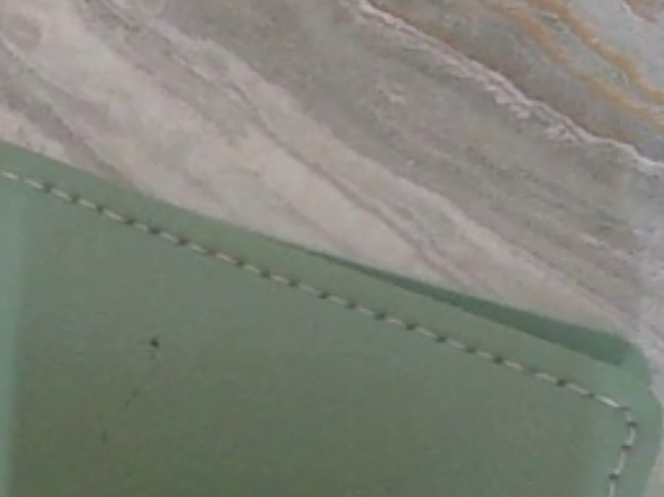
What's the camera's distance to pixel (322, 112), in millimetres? 119 mm.
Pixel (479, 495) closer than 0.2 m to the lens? Yes.
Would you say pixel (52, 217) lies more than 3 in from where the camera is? Yes.
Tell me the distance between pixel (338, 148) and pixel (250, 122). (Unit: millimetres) 11 mm.
